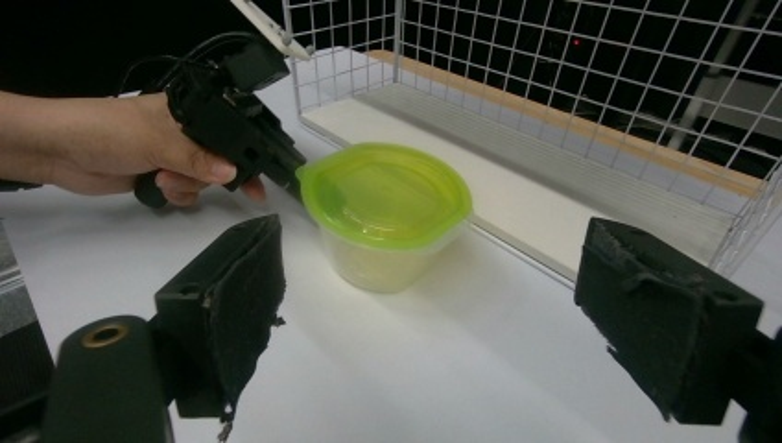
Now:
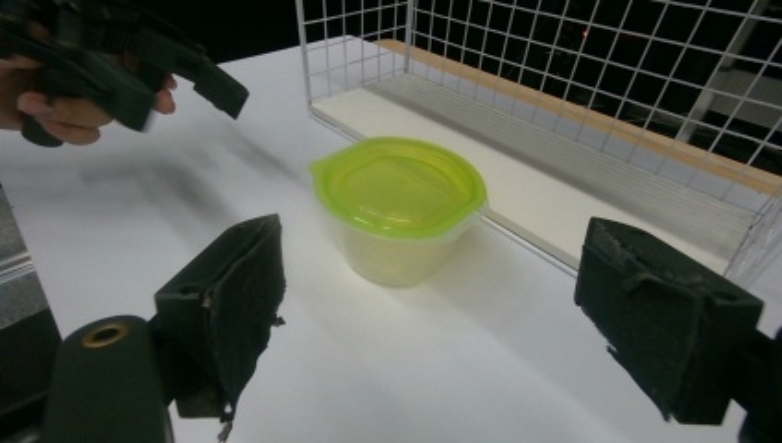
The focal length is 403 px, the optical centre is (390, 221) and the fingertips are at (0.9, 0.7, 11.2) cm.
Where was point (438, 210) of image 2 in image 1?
[426, 218]
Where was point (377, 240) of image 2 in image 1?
[363, 247]
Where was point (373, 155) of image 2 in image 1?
[360, 162]
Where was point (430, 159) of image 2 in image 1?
[417, 166]
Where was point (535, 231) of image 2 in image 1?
[522, 238]
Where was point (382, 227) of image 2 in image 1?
[369, 235]
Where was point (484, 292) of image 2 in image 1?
[471, 299]
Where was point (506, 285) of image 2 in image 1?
[492, 291]
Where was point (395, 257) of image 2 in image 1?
[381, 264]
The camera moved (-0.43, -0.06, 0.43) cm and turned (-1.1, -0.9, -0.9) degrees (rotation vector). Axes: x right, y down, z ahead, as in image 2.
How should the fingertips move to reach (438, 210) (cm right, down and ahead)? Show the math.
In image 1: (426, 218)
Lens distortion: small
With the camera's turn undone = (426, 218) rotated by (1.1, 0.9, 0.9) degrees = (433, 211)
Disparity in x = 433 − 438 = -5 px, too small to triangulate
Estimated depth ≈ 24.2 cm
Right of the camera = (x − centre x) × depth / focal length = (438 − 390) × 24.2 / 403 = 2.9 cm
Down from the camera = (y − centre y) × depth / focal length = (210 − 221) × 24.2 / 403 = -0.7 cm
Offset = (right, down, depth) − fingertips = (2.9, -0.7, 24.2) − (0.9, 0.7, 11.2) = (2.0, -1.4, 13.0) cm
Would closing now pinch that exact spot? no
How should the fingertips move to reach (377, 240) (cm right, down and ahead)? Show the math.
In image 1: (363, 247)
Lens distortion: small
With the camera's turn undone = (363, 247) rotated by (1.1, 0.9, 0.9) degrees = (369, 239)
Disparity in x = 369 − 377 = -8 px, too small to triangulate
Estimated depth ≈ 23.3 cm
Right of the camera = (x − centre x) × depth / focal length = (377 − 390) × 23.3 / 403 = -0.8 cm
Down from the camera = (y − centre y) × depth / focal length = (240 − 221) × 23.3 / 403 = 1.1 cm
Offset = (right, down, depth) − fingertips = (-0.8, 1.1, 23.3) − (0.9, 0.7, 11.2) = (-1.7, 0.4, 12.1) cm
Would closing now pinch that exact spot? no
